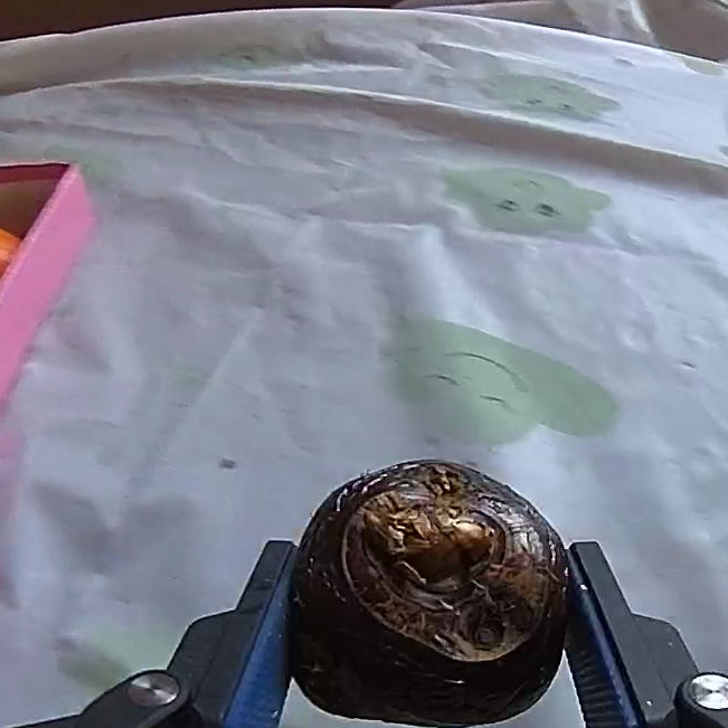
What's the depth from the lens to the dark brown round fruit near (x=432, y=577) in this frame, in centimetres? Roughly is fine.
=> Maybe 10 centimetres.
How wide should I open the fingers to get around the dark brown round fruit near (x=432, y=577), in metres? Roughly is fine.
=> I'd estimate 0.04 metres.
